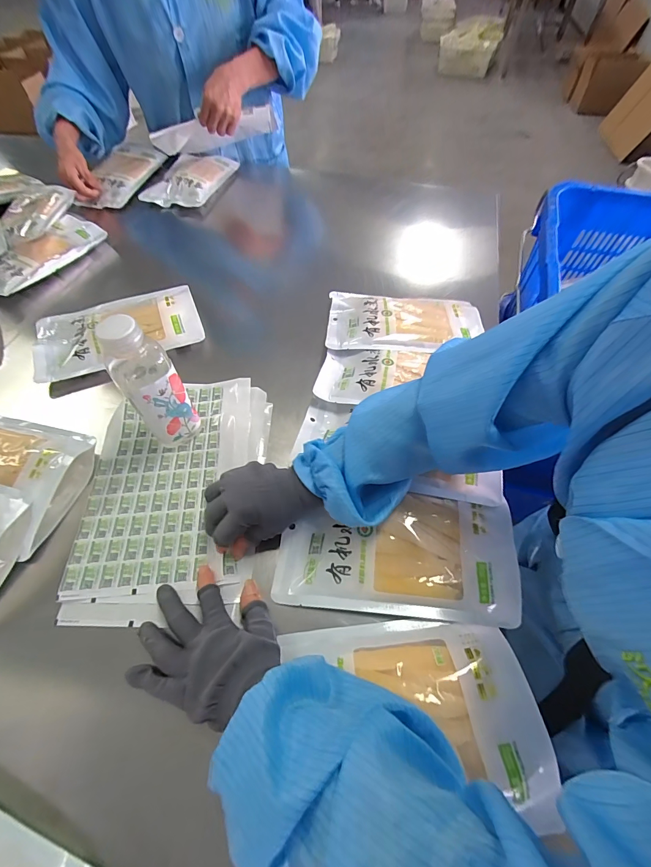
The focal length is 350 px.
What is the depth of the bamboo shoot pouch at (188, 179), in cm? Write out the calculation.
Opposite edges: (138, 197), (239, 164)
Actual size: about 26.6 cm
Size in the image = sqrt((239 - 138)^2 + (197 - 164)^2) = 106 px
Depth = focal length * actual size / size in the image = 350 * 26.6 / 106 = 87.8 cm
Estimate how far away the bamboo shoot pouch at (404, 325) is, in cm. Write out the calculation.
Opposite edges: (328, 321), (483, 332)
Actual size: about 25.6 cm
Size in the image = sqrt((483 - 328)^2 + (332 - 321)^2) = 155 px
Depth = focal length * actual size / size in the image = 350 * 25.6 / 155 = 57.8 cm
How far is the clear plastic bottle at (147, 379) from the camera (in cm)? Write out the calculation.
Opposite edges: (104, 318), (192, 436)
Actual size: about 17.9 cm
Size in the image = sqrt((192 - 104)^2 + (436 - 318)^2) = 147 px
Depth = focal length * actual size / size in the image = 350 * 17.9 / 147 = 42.6 cm
